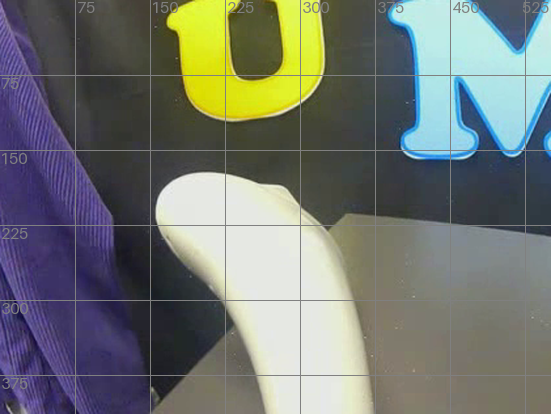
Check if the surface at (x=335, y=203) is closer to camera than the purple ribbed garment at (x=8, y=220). no
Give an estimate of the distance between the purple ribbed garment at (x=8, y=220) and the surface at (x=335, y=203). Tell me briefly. Roughly 18.9 inches.
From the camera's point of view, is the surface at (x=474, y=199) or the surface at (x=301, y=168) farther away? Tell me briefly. The surface at (x=301, y=168) is further.
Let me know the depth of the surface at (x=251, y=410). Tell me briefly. Approximately 7.0 inches.
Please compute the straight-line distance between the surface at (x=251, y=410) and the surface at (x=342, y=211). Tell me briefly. It's about 19.5 inches.
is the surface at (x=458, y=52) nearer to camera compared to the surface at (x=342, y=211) yes
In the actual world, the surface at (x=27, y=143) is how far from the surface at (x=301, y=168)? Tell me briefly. 17.9 inches
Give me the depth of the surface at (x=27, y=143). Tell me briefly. The camera is 10.6 inches from the surface at (x=27, y=143).
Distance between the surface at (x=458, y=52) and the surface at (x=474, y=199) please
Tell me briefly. My estimate is 9.3 inches.
